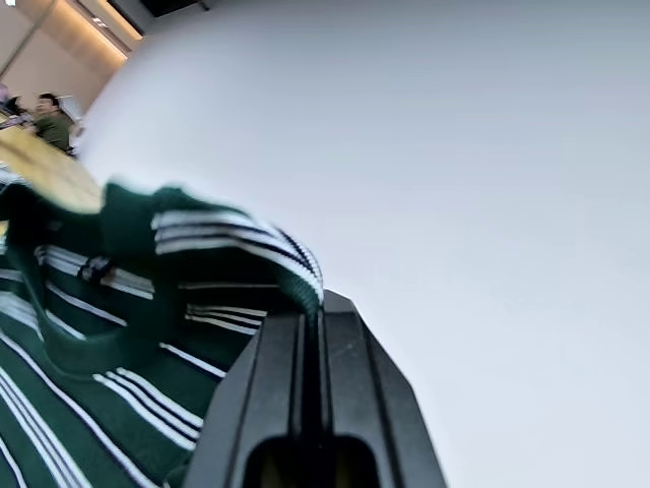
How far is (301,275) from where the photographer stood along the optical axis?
79mm

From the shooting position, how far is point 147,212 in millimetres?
118

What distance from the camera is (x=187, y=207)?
0.336 ft

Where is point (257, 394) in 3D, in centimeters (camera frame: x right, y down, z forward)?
(-1.3, 2.5, 5.9)

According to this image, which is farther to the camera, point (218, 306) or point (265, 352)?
point (218, 306)

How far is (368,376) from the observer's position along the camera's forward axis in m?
0.061

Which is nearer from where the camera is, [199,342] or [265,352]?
[265,352]

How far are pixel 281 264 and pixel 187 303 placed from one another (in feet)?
0.181

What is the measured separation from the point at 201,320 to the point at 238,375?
0.059 m

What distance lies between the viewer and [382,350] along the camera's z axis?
0.217 ft

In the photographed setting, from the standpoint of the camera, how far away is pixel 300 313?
0.241 feet

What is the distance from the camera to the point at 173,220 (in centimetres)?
10.4

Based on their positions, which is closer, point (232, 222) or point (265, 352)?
point (265, 352)

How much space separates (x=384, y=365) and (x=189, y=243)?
73 millimetres

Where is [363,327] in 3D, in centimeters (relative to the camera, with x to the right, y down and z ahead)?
(0.9, 1.5, 7.0)

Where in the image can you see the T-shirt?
(122, 337)

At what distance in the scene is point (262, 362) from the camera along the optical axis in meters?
0.064
